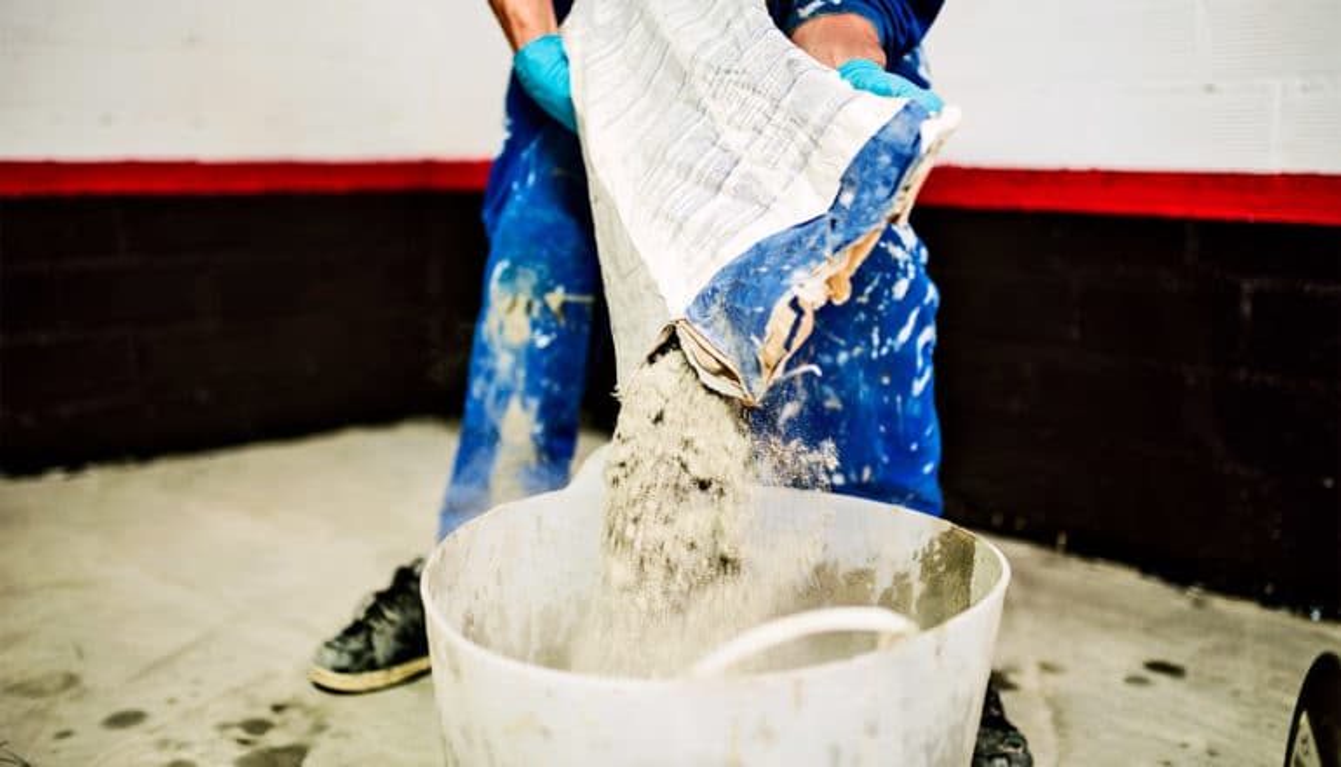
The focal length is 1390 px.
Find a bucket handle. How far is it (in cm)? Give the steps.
Pixel: (803, 630)
Edge pixels: (690, 668), (908, 617)
Size in the image = sqrt((908 - 690)^2 + (668 - 617)^2) = 224 px
Real size: about 14.8 cm
Depth = focal length * real size / size in the image = 1390 * 14.8 / 224 = 91.8 cm
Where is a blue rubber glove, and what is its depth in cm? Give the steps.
Pixel: (887, 84)
Edge pixels: (840, 67), (944, 105)
Size in the image = sqrt((944 - 840)^2 + (105 - 67)^2) = 111 px
Real size: about 9.2 cm
Depth = focal length * real size / size in the image = 1390 * 9.2 / 111 = 115.2 cm
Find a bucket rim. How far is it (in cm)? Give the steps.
Pixel: (702, 682)
Edge pixels: (431, 635), (1000, 598)
Size in the image = sqrt((1000 - 431)^2 + (635 - 598)^2) = 570 px
Real size: about 40.0 cm
Depth = focal length * real size / size in the image = 1390 * 40.0 / 570 = 97.5 cm
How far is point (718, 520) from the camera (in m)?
1.11
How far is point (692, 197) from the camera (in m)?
1.14
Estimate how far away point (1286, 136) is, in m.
1.70
